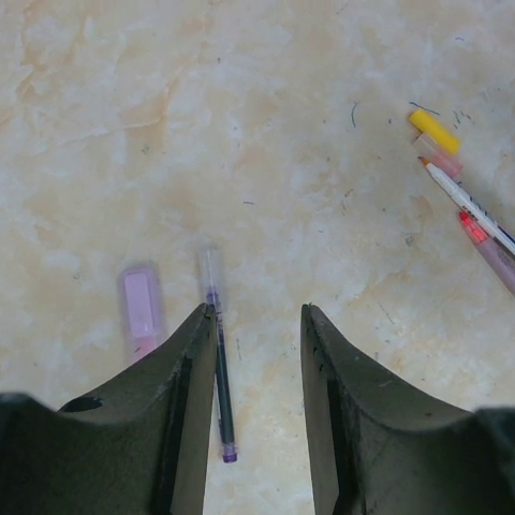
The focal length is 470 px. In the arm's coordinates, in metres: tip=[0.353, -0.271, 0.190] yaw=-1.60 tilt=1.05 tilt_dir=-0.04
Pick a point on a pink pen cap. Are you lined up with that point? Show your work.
Pink pen cap: at (142, 305)
Spot straight below the gripper: (252, 331)
Offset right in the picture ≈ -0.071 m
Offset up in the picture ≈ 0.016 m
Picture right, in the arm's axes = (cos(yaw), sin(yaw)) = (cos(-1.60), sin(-1.60)) = (-0.029, -1.000)
Picture up, in the arm's axes = (-sin(yaw), cos(yaw)) = (1.000, -0.029)
Move = offset right · picture right + offset up · picture up = -0.071 · (-0.029, -1.000) + 0.016 · (1.000, -0.029) = (0.018, 0.071) m
Target = tip + move = (0.353, -0.271) + (0.018, 0.071) = (0.371, -0.200) m
Length of the move = √(0.018² + 0.071²) = 0.073 m
Lined up (within 0.02 m)? 0.073 ≥ 0.02, so no
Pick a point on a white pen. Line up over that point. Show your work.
White pen: at (457, 193)
Spot straight below the gripper: (252, 331)
Offset right in the picture ≈ 0.147 m
Offset up in the picture ≈ 0.099 m
Picture right, in the arm's axes = (cos(yaw), sin(yaw)) = (cos(-1.60), sin(-1.60)) = (-0.029, -1.000)
Picture up, in the arm's axes = (-sin(yaw), cos(yaw)) = (1.000, -0.029)
Move = offset right · picture right + offset up · picture up = 0.147 · (-0.029, -1.000) + 0.099 · (1.000, -0.029) = (0.095, -0.150) m
Target = tip + move = (0.353, -0.271) + (0.095, -0.150) = (0.448, -0.421) m
Length of the move = √(0.095² + (-0.150)²) = 0.178 m
Lined up already (within 0.02 m)? 0.178 ≥ 0.02, so no
